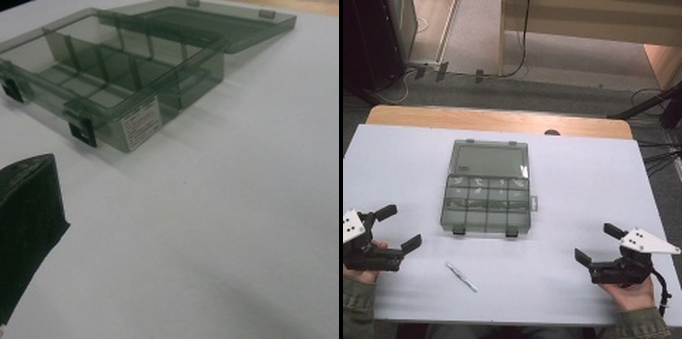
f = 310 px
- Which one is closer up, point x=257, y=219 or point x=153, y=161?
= point x=257, y=219
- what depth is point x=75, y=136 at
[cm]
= 24.6
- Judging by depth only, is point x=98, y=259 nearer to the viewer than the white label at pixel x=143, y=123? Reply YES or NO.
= YES.
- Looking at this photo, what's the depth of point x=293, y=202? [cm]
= 17.6
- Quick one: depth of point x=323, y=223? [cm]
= 16.2
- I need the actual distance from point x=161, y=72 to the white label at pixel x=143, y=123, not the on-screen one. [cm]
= 4.7
